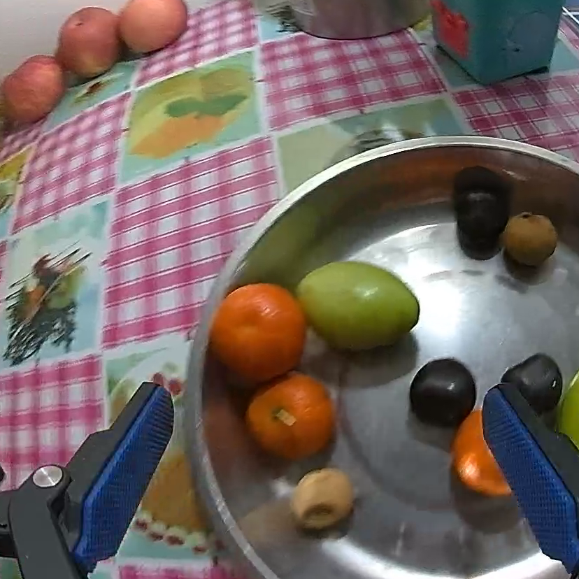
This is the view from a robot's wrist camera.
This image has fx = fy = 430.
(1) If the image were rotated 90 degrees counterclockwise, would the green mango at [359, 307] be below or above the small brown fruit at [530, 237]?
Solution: below
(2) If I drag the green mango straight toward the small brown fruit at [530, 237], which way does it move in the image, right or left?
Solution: right
